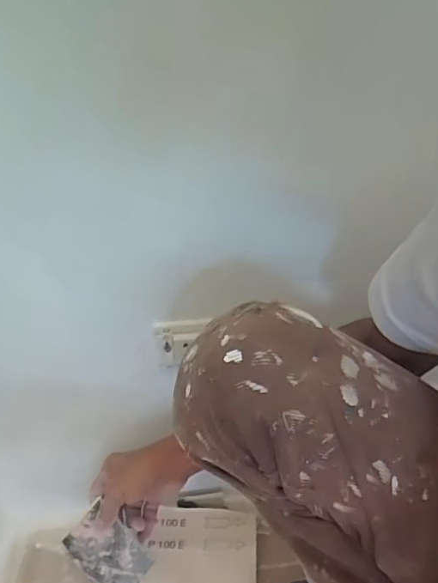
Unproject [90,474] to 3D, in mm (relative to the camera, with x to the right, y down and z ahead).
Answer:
(-179, 255, 667)

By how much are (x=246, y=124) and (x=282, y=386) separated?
20.1cm

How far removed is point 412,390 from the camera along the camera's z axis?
1.121ft

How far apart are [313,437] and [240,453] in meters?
0.048

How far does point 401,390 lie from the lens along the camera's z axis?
33.1cm

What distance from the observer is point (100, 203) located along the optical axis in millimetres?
507

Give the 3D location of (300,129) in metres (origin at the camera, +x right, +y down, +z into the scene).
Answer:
(0.060, -0.117, 0.375)

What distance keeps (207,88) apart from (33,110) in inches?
6.70

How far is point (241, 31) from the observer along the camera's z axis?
28.0 cm

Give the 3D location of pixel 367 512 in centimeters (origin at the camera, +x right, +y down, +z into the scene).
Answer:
(10.1, 15.0, 31.6)

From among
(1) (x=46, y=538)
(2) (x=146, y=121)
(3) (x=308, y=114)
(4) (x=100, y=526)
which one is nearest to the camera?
(3) (x=308, y=114)

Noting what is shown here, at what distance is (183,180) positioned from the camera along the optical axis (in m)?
0.460

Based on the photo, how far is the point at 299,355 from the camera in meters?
0.294

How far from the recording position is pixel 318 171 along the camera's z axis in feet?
1.389

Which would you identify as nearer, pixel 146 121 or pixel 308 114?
pixel 308 114

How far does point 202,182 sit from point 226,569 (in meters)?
0.478

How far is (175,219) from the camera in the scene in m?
0.509

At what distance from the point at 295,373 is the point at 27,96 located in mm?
319

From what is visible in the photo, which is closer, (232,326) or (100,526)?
(232,326)

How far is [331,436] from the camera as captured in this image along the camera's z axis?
297 millimetres

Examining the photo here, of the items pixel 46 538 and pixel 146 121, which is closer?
pixel 146 121

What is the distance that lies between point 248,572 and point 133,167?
19.73 inches

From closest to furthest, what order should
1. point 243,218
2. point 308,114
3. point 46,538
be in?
1. point 308,114
2. point 243,218
3. point 46,538
